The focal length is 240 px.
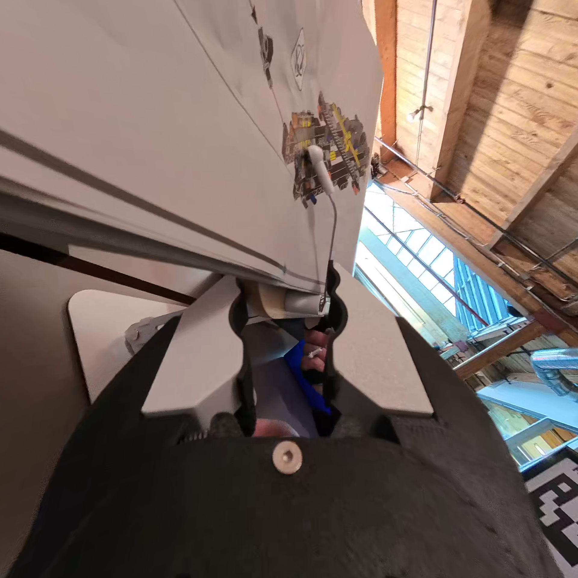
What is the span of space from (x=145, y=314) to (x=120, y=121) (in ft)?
0.90

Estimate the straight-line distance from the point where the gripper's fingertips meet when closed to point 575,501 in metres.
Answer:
1.00

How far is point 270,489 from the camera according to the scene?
0.04m

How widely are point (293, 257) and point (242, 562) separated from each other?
0.326ft

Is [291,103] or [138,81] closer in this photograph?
[138,81]

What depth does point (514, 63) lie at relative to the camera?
2207mm

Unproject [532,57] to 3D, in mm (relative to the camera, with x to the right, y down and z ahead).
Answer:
(2087, -1981, 2079)

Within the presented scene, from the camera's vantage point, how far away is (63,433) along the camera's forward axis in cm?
15.6

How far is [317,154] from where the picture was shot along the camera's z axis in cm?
12.0

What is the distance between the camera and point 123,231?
0.05m

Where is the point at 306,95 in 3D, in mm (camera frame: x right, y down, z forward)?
(8, -86, 107)

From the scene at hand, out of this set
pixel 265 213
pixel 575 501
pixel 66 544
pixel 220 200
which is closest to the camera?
pixel 66 544

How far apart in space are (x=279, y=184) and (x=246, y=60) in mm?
39

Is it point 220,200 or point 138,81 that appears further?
point 220,200

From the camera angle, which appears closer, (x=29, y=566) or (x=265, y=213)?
(x=29, y=566)

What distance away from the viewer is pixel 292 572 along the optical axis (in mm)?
36

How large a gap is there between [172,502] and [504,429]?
285.29 inches

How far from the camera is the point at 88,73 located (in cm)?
4.1

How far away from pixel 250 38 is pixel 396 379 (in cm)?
11.0

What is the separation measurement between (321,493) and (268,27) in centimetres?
12.9

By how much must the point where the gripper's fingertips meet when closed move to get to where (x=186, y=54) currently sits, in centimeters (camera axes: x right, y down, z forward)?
(-2.4, -3.9, -9.5)

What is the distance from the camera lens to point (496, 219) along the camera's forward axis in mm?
3621

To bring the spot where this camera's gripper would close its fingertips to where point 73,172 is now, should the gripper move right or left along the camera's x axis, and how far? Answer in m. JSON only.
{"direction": "left", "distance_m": 0.036}

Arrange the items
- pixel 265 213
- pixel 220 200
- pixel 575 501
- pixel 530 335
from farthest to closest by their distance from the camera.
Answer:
pixel 530 335, pixel 575 501, pixel 265 213, pixel 220 200

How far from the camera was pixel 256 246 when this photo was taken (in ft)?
0.30

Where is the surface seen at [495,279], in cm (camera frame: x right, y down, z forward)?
(310.2, -14.7, 364.5)

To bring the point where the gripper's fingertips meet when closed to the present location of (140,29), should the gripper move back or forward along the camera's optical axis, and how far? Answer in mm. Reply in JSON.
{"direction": "back", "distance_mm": 104}
